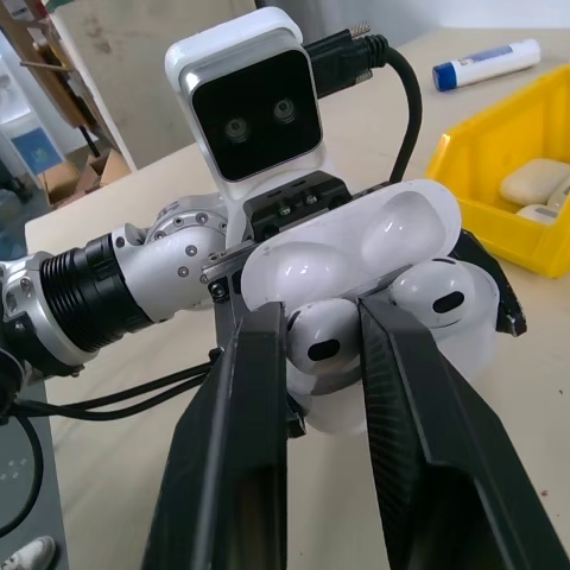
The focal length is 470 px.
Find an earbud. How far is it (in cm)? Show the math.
Pixel: (436, 290)
Edge pixels: (412, 268), (462, 317)
Apparent span = √((462 - 412)² + (317 - 268)²) = 70 px
Actual span ≈ 1.6 cm
Distance from the camera = focal length · actual span / apparent span = 470 · 1.6 / 70 = 10.7 cm
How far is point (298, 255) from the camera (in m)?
0.113
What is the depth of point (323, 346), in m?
0.103
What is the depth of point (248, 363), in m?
0.071
